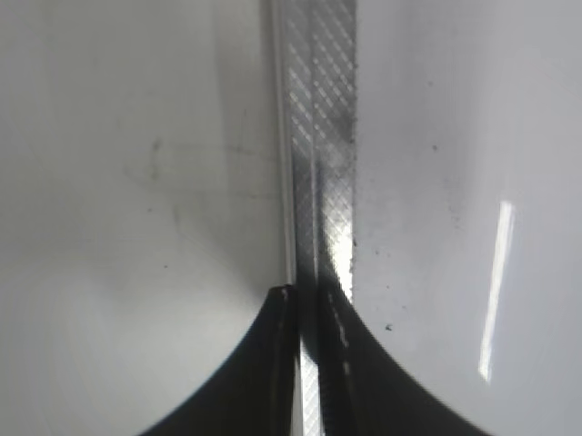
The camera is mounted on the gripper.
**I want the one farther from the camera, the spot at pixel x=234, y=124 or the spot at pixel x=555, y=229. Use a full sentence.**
In terms of distance to the camera, between the spot at pixel x=234, y=124 and the spot at pixel x=555, y=229 the larger belongs to the spot at pixel x=555, y=229.

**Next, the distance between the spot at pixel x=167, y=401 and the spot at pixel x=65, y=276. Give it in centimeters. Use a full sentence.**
Between the spot at pixel x=167, y=401 and the spot at pixel x=65, y=276, the distance is 4.7 centimetres.

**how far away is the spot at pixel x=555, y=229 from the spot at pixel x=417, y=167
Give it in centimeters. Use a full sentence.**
The vector from the spot at pixel x=417, y=167 to the spot at pixel x=555, y=229 has a length of 5.0 centimetres.

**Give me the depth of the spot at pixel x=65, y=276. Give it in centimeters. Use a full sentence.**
The camera sees the spot at pixel x=65, y=276 at a depth of 11.1 centimetres.

